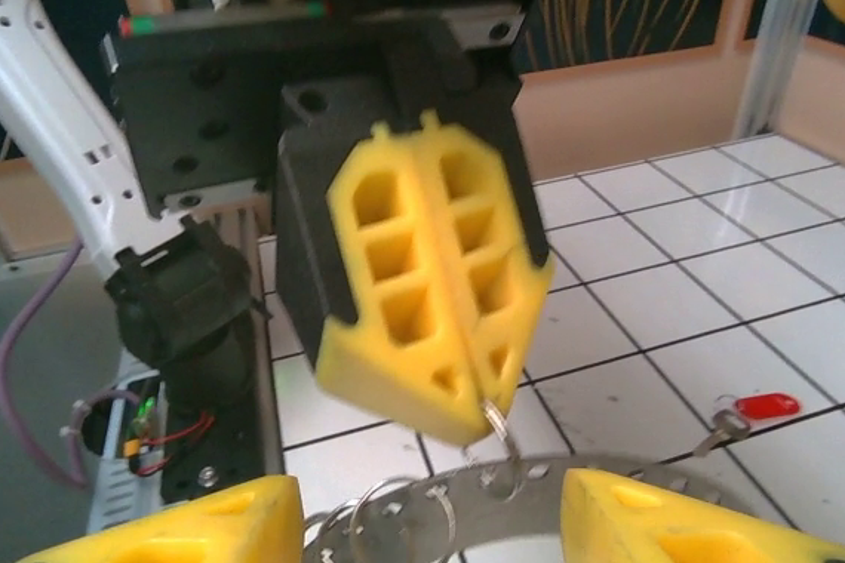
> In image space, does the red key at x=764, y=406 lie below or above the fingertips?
The red key at x=764, y=406 appears above the fingertips in the picture.
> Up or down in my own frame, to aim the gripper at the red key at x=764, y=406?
Shift down.
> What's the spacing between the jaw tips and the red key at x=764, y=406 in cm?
It measures 42.1 centimeters.
